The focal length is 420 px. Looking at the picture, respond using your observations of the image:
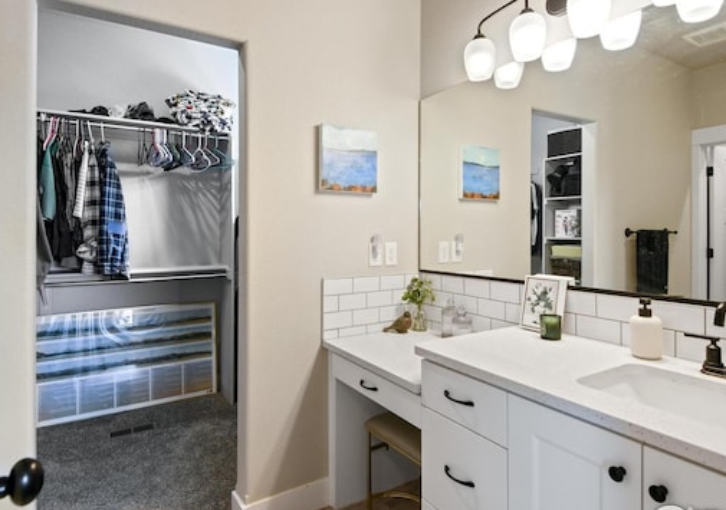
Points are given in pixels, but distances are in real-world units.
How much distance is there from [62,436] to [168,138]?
205 cm

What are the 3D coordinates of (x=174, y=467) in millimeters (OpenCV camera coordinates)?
(-1028, 1164, 2269)

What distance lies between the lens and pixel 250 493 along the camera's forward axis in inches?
68.8

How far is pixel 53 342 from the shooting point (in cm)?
282

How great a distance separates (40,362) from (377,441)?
2.31m

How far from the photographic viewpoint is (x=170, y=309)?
3216mm

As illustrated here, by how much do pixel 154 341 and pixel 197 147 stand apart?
1466mm

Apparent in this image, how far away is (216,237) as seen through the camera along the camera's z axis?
342 cm

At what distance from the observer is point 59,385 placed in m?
2.81

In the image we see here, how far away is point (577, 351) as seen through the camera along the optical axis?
4.42 feet

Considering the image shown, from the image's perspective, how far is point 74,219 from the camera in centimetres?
253

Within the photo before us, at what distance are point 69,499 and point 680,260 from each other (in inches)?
108

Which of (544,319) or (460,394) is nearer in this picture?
(460,394)

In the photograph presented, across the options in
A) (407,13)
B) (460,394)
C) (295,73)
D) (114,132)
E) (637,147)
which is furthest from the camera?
(114,132)

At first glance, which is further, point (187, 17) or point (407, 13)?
point (407, 13)

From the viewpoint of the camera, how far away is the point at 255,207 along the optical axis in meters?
1.76

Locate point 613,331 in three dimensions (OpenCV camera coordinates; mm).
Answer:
(854, 262, 1436)

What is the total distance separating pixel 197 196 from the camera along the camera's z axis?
3379mm

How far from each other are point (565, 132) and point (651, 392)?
1.00 metres

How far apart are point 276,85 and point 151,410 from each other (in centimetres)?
250

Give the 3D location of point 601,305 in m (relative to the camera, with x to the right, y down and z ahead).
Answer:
(0.84, 0.18, 1.48)

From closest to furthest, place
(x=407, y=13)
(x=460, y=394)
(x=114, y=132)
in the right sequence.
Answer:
1. (x=460, y=394)
2. (x=407, y=13)
3. (x=114, y=132)
